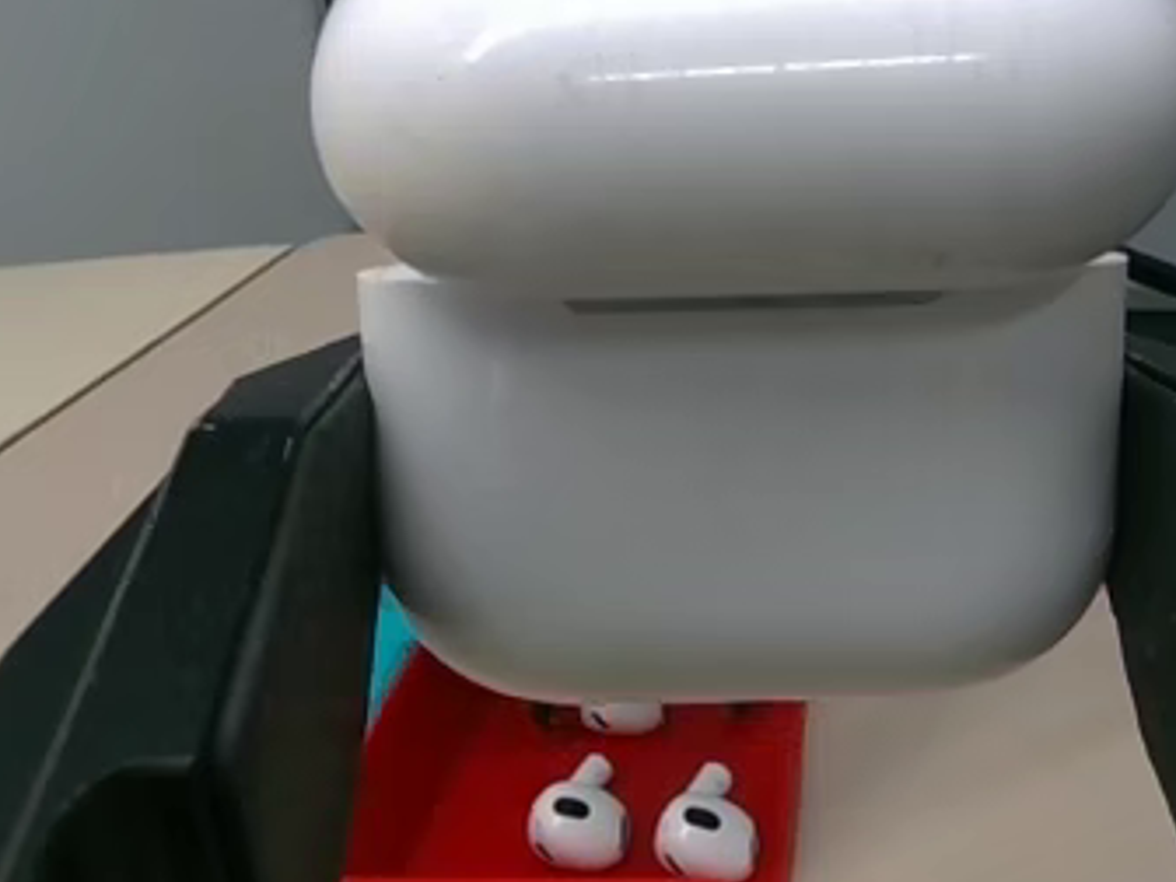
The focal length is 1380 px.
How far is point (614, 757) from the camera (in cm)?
27.3
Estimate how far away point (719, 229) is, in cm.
7.7
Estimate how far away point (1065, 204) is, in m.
0.076
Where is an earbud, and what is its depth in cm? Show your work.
Pixel: (701, 838)
Edges: (662, 812), (755, 830)
Size in pixels = sqrt((755 - 662)**2 + (830 - 812)**2) = 95 px
Real size ~ 1.6 cm
Distance from the camera = focal length * real size / size in pixels = 1380 * 1.6 / 95 = 23.2 cm
